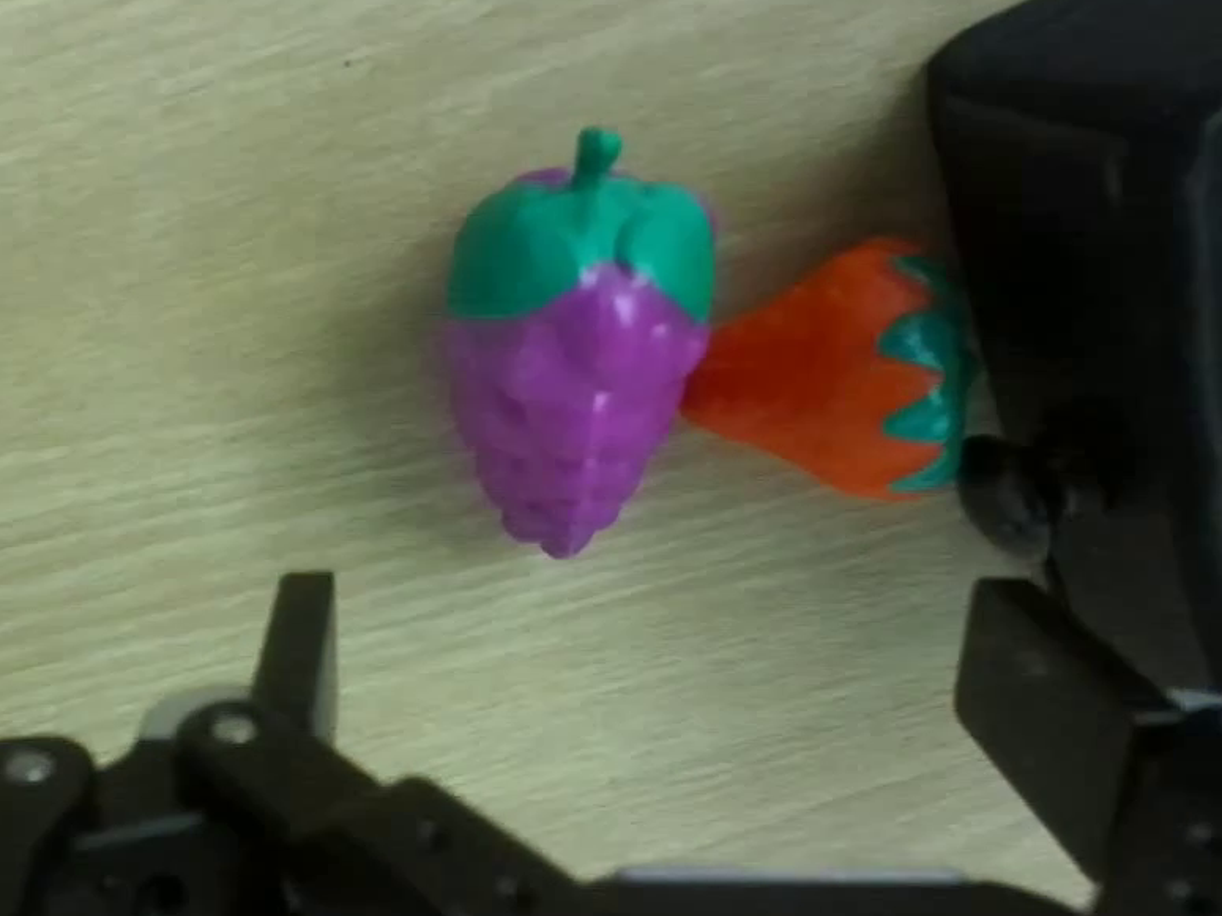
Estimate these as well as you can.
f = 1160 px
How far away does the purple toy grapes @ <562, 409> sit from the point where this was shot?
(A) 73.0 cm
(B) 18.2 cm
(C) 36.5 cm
B
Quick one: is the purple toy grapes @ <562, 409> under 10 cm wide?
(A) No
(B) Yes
B
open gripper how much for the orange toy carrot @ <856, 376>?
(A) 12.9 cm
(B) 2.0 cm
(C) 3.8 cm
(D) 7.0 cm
C
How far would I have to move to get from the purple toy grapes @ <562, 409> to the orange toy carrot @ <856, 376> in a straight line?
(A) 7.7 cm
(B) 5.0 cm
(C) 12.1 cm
B
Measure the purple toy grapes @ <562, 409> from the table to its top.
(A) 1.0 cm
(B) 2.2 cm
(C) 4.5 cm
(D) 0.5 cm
C
